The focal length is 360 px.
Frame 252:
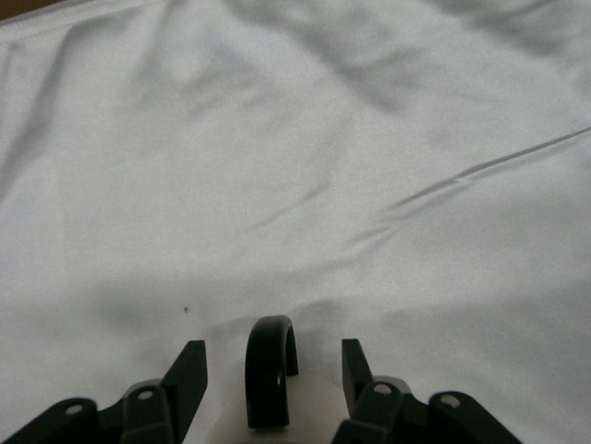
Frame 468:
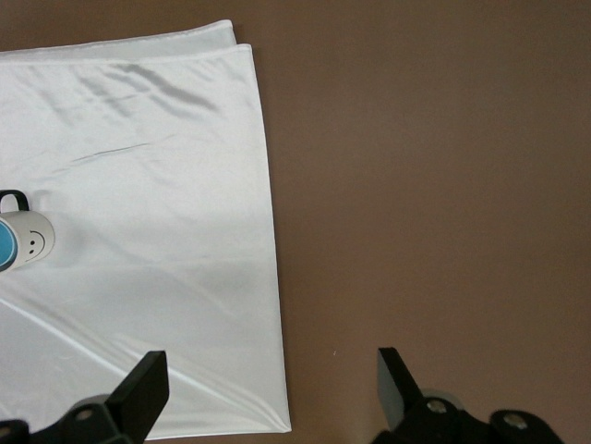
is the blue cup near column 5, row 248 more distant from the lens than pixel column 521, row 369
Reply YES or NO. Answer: NO
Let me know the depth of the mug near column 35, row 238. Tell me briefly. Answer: Looks like 55.8 cm.
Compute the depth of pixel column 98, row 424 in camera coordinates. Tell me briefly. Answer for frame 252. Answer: Depth: 10.5 cm.
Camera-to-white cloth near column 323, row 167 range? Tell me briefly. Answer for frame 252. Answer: Somewhere near 20.8 cm.
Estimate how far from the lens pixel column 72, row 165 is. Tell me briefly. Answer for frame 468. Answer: Depth: 59.0 cm.
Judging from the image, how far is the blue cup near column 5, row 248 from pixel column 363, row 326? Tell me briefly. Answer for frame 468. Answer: About 57.3 cm.
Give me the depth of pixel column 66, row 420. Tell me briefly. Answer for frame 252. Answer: Depth: 9.8 cm.
